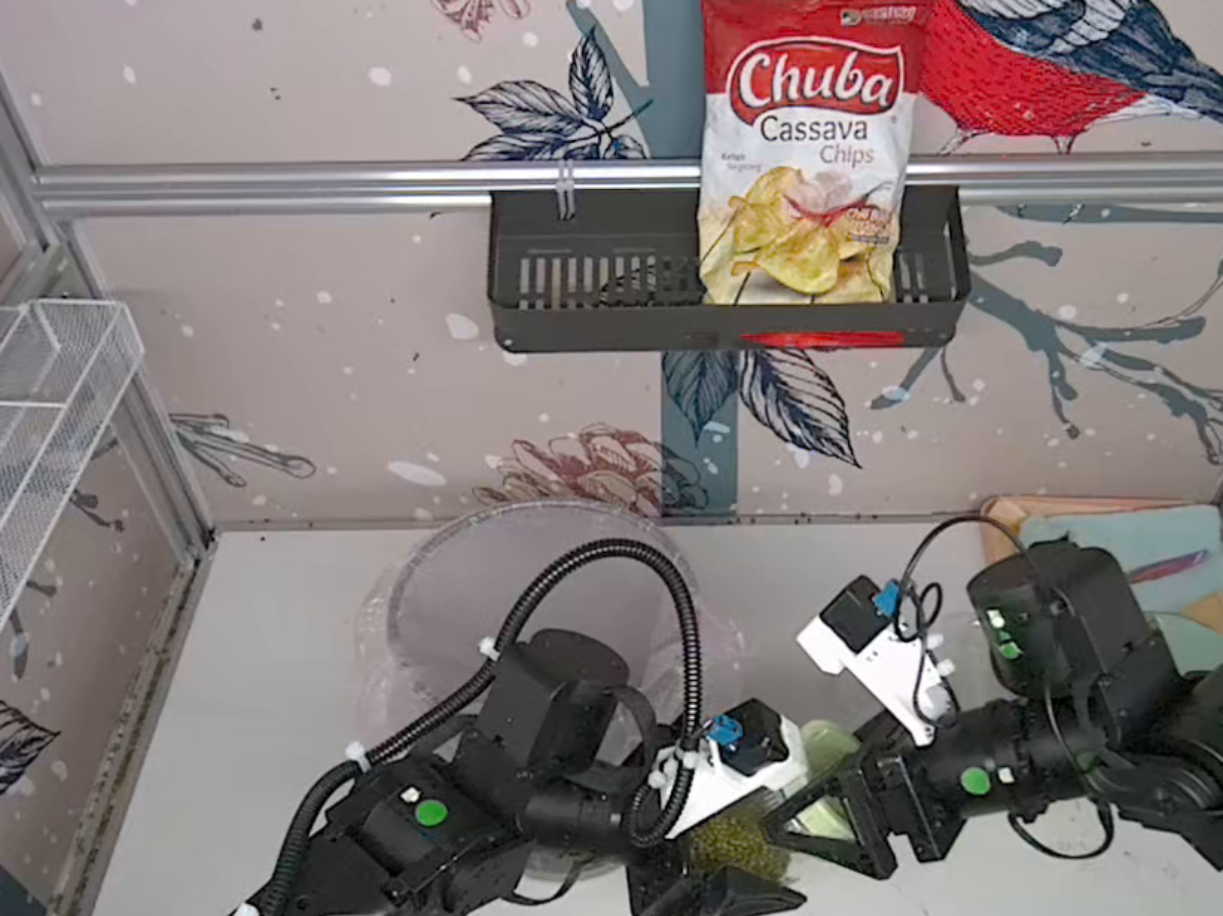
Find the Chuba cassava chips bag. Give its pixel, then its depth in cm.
(807, 98), 85.9 cm
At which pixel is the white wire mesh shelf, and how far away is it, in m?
(43, 388), 0.929 m
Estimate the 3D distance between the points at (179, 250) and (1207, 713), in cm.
95.5
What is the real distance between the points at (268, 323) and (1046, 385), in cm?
82.0
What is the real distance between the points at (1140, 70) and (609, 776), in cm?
77.1
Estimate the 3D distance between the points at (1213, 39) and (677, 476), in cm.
64.7
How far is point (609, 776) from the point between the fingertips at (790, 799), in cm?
11.6
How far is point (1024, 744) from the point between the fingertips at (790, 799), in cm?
15.3
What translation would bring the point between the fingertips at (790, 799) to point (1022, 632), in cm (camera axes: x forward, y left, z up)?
-13.7, -9.4, 10.3
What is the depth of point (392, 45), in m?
0.91
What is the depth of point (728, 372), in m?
1.16
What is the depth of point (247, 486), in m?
1.25
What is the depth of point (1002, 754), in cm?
55.3
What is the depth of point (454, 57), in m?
0.90
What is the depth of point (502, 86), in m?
0.93
